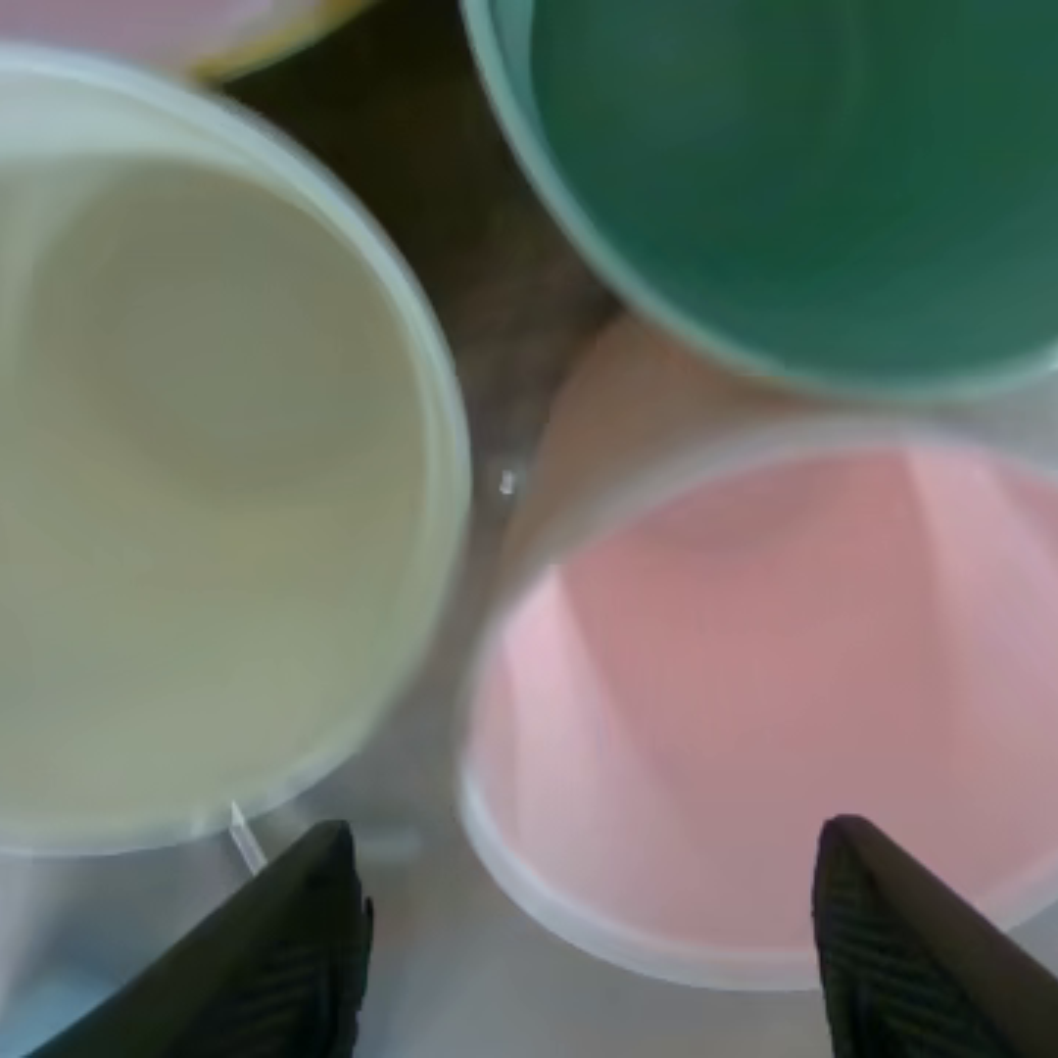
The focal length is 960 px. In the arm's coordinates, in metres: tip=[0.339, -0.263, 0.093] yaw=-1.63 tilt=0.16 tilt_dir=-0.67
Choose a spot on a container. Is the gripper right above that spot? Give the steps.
Container: pixel (57, 254)
Spot straight below the gripper: (550, 542)
Offset right in the image ≈ -0.082 m
Offset up in the image ≈ 0.055 m
Image right, in the arm's axes = (cos(yaw), sin(yaw)) = (cos(-1.63), sin(-1.63)) = (-0.059, -0.998)
Image up, in the arm's axes = (-sin(yaw), cos(yaw)) = (0.998, -0.059)
Move = offset right × image right + offset up × image up = -0.082 × (-0.059, -0.998) + 0.055 × (0.998, -0.059) = (0.060, 0.079) m
Target = tip + move = (0.339, -0.263) + (0.060, 0.079) = (0.399, -0.184) m
Length of the move = √(0.060² + 0.079²) = 0.099 m
Lined up (within 0.02 m)? 0.099 ≥ 0.02, so no
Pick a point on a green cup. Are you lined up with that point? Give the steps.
Green cup: pixel (874, 127)
Spot straight below the gripper: (550, 542)
Offset right in the image ≈ 0.056 m
Offset up in the image ≈ 0.076 m
Image right, in the arm's axes = (cos(yaw), sin(yaw)) = (cos(-1.63), sin(-1.63)) = (-0.059, -0.998)
Image up, in the arm's axes = (-sin(yaw), cos(yaw)) = (0.998, -0.059)
Move = offset right × image right + offset up × image up = 0.056 × (-0.059, -0.998) + 0.076 × (0.998, -0.059) = (0.073, -0.060) m
Target = tip + move = (0.339, -0.263) + (0.073, -0.060) = (0.412, -0.323) m
Length of the move = √(0.073² + (-0.060)²) = 0.094 m
Lined up (within 0.02 m)? 0.094 ≥ 0.02, so no
